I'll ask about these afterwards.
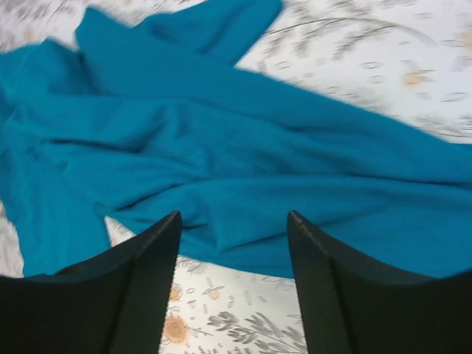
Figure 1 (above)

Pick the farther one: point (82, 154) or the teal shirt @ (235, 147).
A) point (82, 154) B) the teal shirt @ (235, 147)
A
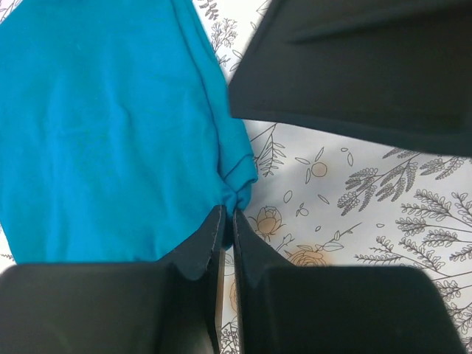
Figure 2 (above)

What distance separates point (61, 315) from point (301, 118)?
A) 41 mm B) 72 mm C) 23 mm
B
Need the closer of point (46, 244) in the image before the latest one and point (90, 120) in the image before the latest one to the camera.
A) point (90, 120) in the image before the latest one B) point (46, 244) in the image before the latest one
A
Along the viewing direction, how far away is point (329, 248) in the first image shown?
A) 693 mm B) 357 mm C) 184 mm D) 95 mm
D
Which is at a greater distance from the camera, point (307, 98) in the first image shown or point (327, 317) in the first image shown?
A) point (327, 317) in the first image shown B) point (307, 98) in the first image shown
B
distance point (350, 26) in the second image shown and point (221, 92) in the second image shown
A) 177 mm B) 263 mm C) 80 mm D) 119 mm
D
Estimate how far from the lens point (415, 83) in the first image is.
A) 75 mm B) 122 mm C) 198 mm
C
